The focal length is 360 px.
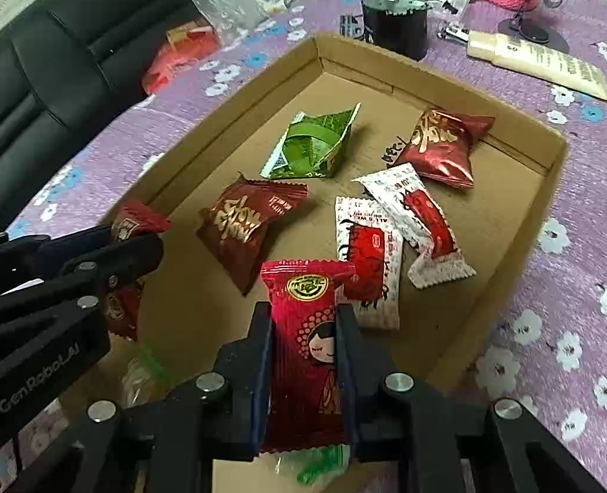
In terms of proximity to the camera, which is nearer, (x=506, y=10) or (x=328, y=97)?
(x=328, y=97)

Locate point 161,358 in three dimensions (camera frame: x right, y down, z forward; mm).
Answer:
(-83, 67, 194)

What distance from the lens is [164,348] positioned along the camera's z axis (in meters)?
0.20

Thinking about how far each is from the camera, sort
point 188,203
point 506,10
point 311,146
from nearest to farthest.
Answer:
point 311,146
point 188,203
point 506,10

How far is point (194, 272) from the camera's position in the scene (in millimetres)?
217

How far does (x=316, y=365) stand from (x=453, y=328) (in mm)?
97

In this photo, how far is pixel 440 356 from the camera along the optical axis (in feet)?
0.54

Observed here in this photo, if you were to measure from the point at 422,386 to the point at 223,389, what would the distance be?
1.79 inches

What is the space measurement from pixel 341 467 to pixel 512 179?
0.19 metres

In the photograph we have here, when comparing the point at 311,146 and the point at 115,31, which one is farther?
the point at 115,31

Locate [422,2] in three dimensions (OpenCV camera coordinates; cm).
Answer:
(10.0, -20.0, 23.7)

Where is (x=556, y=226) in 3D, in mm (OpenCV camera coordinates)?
(155, -9, 182)

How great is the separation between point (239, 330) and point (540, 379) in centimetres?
16.3

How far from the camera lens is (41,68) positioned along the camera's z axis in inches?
28.96

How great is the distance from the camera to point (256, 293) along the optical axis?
0.656 ft

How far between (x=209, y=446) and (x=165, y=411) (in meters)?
0.01

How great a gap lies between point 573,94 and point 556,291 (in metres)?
0.19

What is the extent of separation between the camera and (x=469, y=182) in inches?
7.11

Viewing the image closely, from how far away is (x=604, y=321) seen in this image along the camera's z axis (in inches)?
5.91

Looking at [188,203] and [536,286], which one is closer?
[536,286]

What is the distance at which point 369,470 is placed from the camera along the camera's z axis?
0.12 metres

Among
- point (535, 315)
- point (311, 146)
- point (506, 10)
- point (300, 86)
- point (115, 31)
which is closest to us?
point (535, 315)

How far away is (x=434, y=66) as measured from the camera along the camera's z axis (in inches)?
10.71
